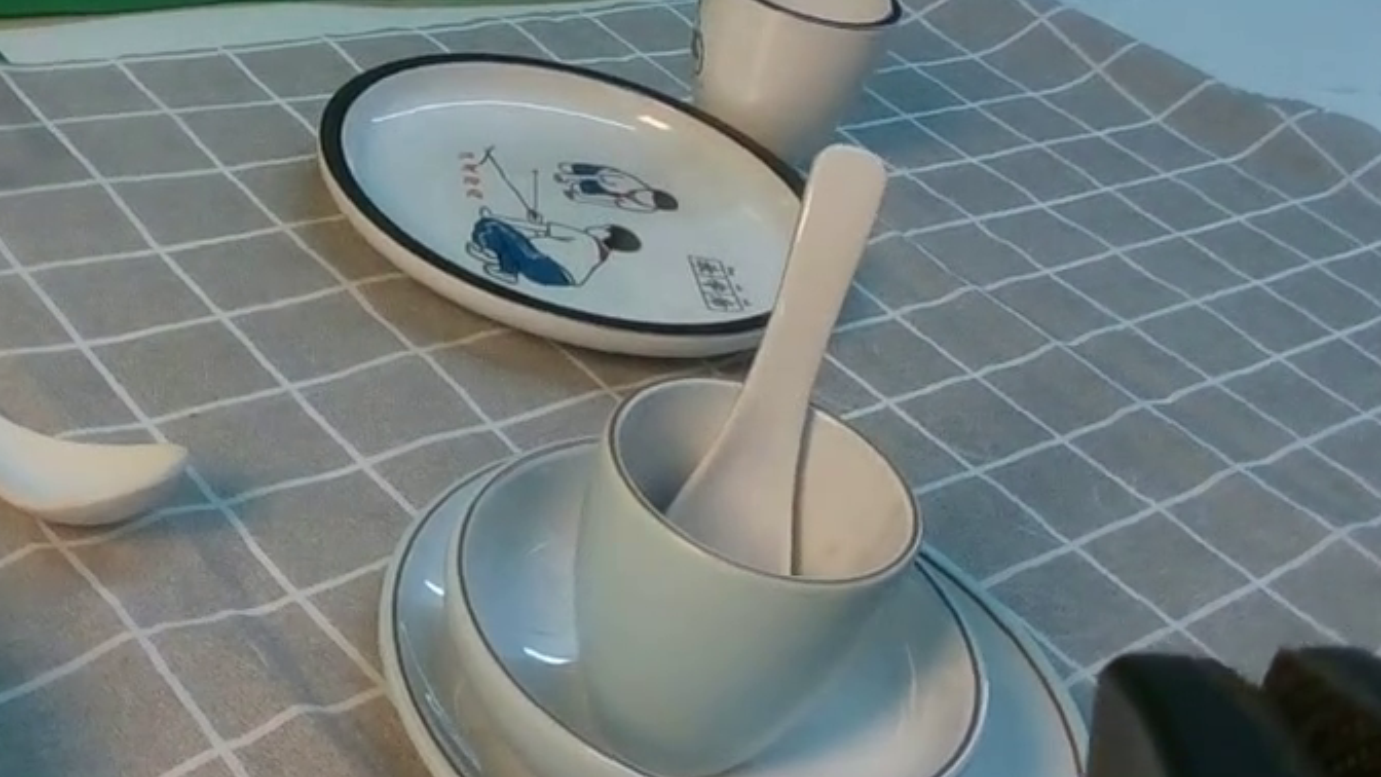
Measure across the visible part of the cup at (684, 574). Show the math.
Physical size ≈ 6.4 cm
Edge pixels: (577, 538), (859, 634)
Apparent size = sqrt((859 - 577)^2 + (634 - 538)^2) = 298 px
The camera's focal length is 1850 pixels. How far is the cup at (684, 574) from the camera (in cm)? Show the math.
Distance = focal length * physical size / apparent size = 1850 * 6.4 / 298 = 39.7 cm
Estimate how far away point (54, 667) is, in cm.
43.6
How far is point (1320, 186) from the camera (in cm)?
89.3
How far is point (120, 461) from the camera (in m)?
0.48
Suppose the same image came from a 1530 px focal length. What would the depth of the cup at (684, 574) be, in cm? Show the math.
Distance = focal length * physical size / apparent size = 1530 * 6.4 / 298 = 32.9 cm
